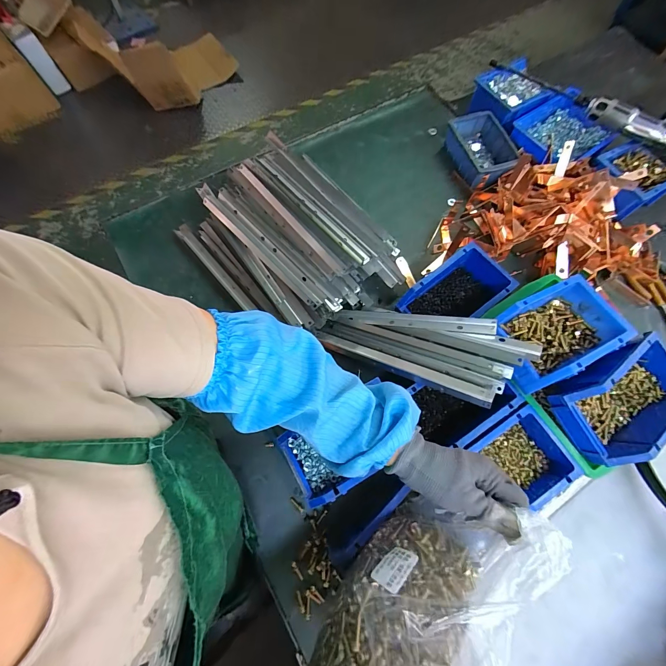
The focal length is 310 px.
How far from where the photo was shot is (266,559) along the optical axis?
404 mm

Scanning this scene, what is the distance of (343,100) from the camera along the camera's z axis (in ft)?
5.835

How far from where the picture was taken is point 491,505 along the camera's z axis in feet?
0.950

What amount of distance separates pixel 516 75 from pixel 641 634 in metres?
0.958

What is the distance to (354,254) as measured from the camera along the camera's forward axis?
456 mm

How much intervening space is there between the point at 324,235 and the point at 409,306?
0.177 meters

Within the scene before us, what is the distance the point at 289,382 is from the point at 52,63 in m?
2.681

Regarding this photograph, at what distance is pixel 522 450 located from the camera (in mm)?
428

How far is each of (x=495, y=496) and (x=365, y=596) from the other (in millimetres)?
153

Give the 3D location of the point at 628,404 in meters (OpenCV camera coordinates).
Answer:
(0.396, 0.096, 0.416)

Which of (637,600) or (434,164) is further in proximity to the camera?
(434,164)

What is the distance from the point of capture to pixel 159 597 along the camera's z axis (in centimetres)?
18.5

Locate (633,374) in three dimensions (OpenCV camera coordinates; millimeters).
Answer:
(406, 56, 419)

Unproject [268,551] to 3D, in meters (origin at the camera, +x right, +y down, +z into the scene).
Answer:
(-0.084, 0.286, 0.406)

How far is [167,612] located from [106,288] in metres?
0.200

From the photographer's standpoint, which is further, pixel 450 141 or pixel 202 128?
pixel 202 128

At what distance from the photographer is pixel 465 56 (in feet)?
6.495

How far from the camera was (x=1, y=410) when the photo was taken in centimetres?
13.3

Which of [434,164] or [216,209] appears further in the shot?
[434,164]

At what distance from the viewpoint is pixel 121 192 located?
1.600 meters

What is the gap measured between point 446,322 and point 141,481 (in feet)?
1.296

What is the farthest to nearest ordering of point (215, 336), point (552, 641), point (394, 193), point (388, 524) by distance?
point (394, 193), point (552, 641), point (388, 524), point (215, 336)

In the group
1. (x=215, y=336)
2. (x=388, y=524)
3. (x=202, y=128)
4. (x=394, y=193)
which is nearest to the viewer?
(x=215, y=336)
